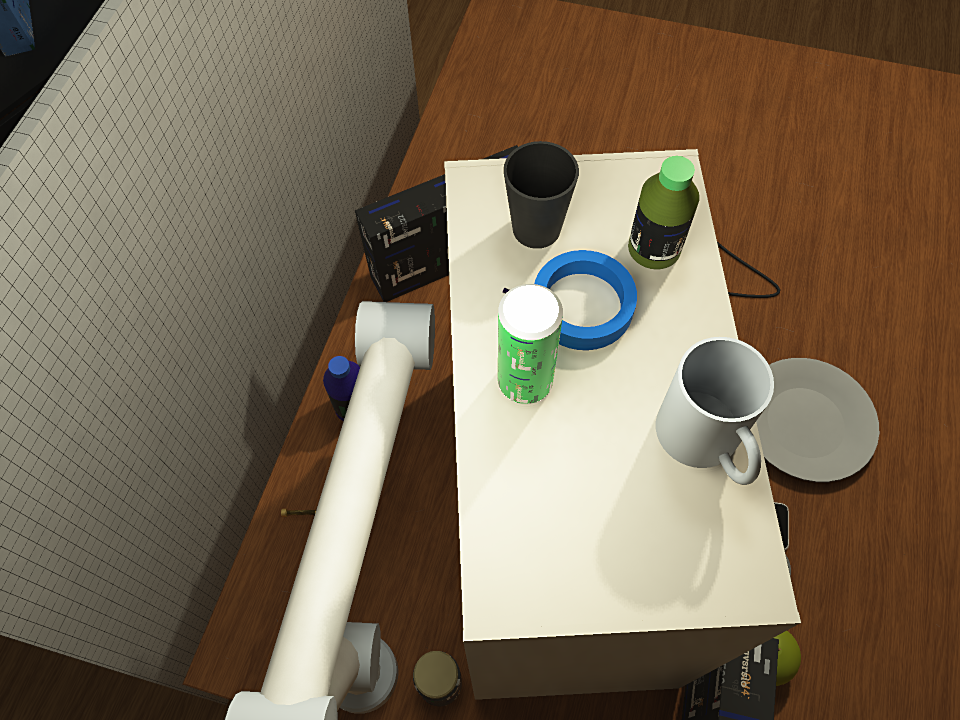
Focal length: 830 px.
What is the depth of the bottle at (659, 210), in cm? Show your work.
True size ≈ 5.1 cm
Edge pixels: (638, 203), (691, 221)
Size in the image = √((691 − 638)² + (221 − 203)²) = 56 px
Depth = focal length × true size / size in the image = 830 × 5.1 / 56 = 75.6 cm
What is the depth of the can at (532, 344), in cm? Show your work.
True size ≈ 5.0 cm
Edge pixels: (498, 344), (558, 344)
Size in the image = 558 − 498 = 60 px
Depth = focal length × true size / size in the image = 830 × 5.0 / 60 = 69.2 cm
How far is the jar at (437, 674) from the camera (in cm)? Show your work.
True size ≈ 6.7 cm
Edge pixels: (437, 651), (437, 705)
Size in the image = 705 − 651 = 54 px
Depth = focal length × true size / size in the image = 830 × 6.7 / 54 = 103.0 cm
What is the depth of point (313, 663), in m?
0.744
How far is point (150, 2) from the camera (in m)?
0.996
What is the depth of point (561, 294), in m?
0.840
